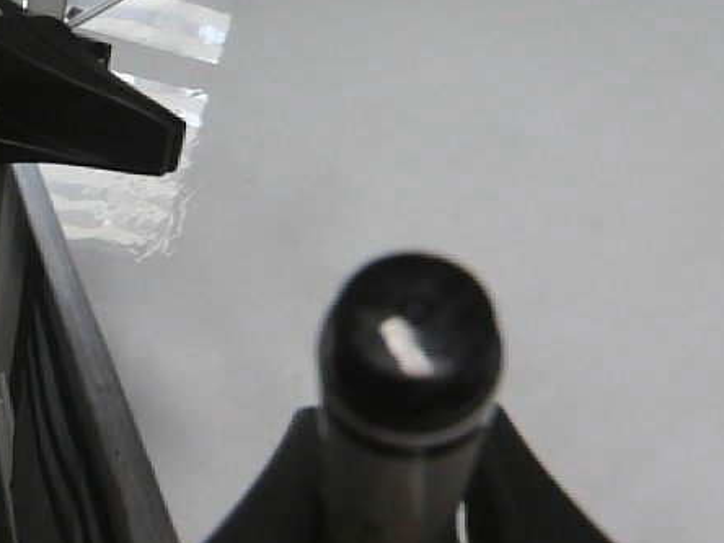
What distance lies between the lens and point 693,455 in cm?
29.7

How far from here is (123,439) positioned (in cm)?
41.4

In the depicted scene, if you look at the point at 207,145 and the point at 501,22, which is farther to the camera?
the point at 207,145

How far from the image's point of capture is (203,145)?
598mm

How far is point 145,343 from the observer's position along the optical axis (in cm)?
46.7

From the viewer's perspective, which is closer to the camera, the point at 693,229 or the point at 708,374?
the point at 708,374

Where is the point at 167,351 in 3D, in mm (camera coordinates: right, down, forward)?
(-109, 45, 456)

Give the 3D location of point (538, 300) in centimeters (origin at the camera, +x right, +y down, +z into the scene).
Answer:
(8.4, 1.4, 37.5)

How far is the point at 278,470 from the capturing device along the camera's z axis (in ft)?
0.30

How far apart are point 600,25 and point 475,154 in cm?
12.0

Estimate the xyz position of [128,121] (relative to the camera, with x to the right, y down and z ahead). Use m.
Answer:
(-0.083, -0.053, 0.287)

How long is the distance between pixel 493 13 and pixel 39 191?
0.37m

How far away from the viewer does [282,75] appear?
24.49 inches

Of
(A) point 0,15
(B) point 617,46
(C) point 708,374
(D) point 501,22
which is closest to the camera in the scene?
(A) point 0,15

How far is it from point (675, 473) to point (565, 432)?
0.05 metres

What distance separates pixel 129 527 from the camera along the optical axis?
369 mm

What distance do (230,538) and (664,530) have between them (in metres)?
0.25

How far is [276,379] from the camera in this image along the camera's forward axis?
1.340 feet

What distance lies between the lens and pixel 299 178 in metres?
0.52

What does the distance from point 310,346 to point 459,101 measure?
0.19 meters

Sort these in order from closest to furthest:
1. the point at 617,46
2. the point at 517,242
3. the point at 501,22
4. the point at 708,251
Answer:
1. the point at 708,251
2. the point at 517,242
3. the point at 617,46
4. the point at 501,22

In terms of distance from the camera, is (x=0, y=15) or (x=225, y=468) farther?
(x=225, y=468)

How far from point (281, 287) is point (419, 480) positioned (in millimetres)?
388
